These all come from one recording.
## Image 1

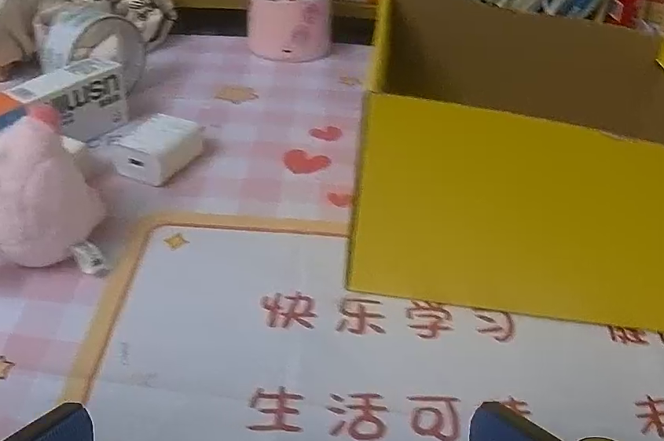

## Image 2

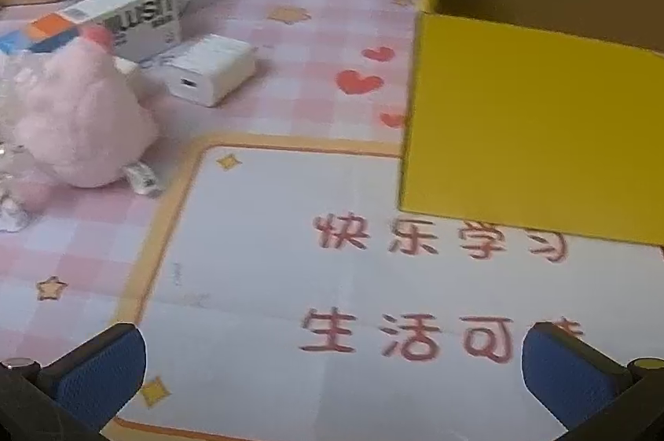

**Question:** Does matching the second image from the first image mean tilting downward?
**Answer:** yes

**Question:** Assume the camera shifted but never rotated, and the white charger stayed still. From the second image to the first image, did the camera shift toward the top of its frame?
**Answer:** yes

